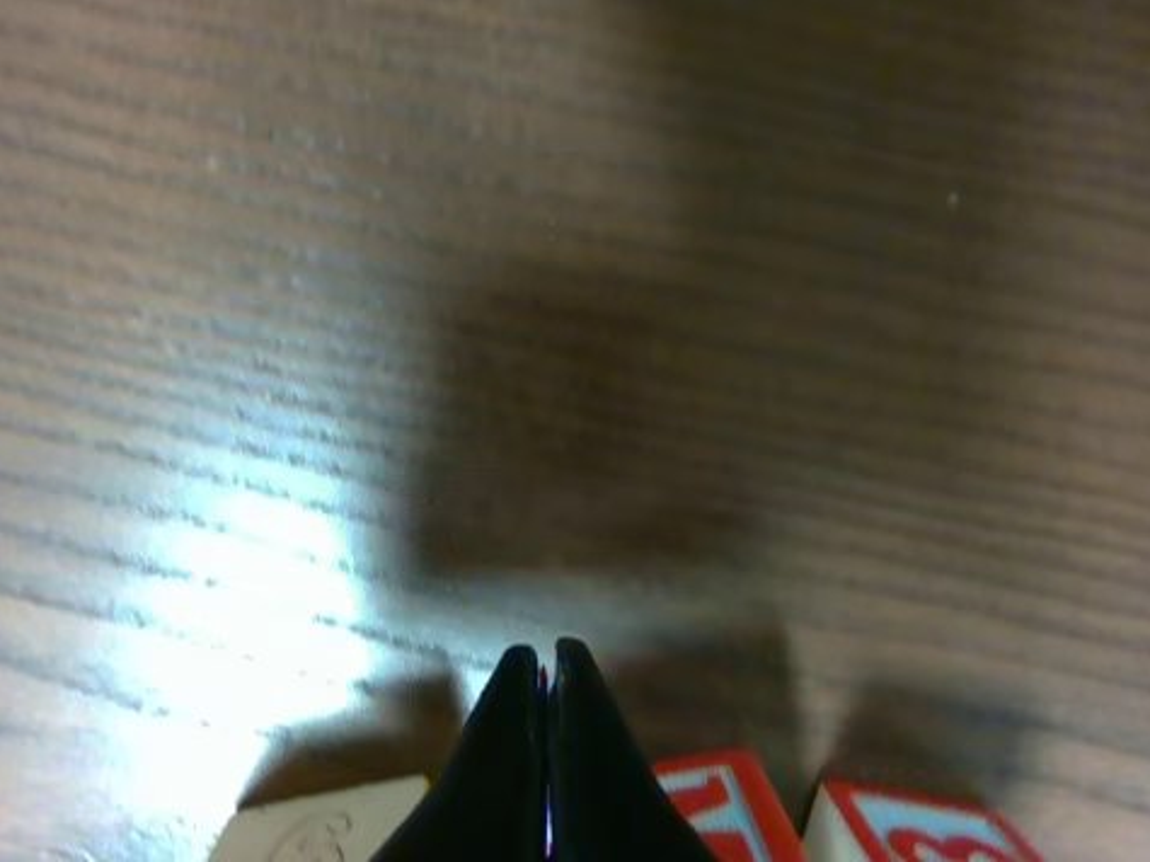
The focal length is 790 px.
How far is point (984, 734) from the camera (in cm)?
12.0
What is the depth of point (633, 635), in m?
0.116
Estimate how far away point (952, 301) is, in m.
0.109
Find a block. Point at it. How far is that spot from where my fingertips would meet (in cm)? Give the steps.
Where the fingertips would meet: at (531, 711), depth ≈ 9.5 cm
Block: at (875, 824), depth ≈ 11.1 cm
Forward = object depth - fingertip depth = 11.1 - 9.5 = 1.6 cm
Right of the fingertips ≈ 4.9 cm
Down from the fingertips ≈ 2.3 cm
Straight-line distance = √(forward² + right² + down²) = √(1.6² + 4.9² + 2.3²) = 5.6 cm
